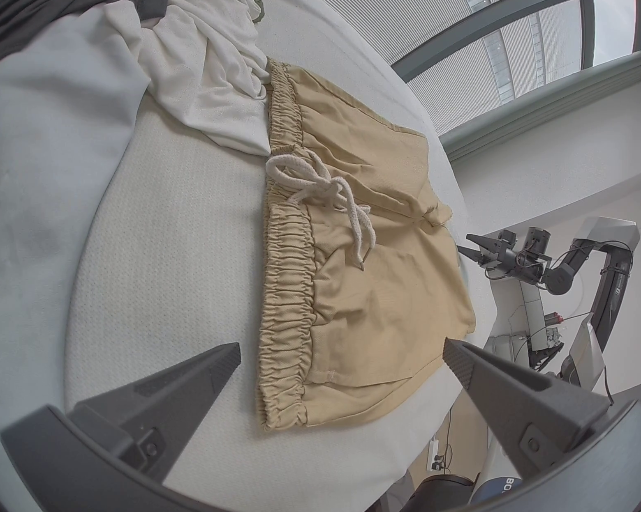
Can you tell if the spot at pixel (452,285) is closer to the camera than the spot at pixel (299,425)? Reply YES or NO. NO
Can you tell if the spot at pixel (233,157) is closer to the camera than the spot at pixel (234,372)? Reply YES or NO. NO
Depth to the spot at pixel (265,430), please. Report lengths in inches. 3.9 in or so.
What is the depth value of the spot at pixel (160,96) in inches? I'd estimate 3.9 in.
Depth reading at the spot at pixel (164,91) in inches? Depth: 3.8 in.
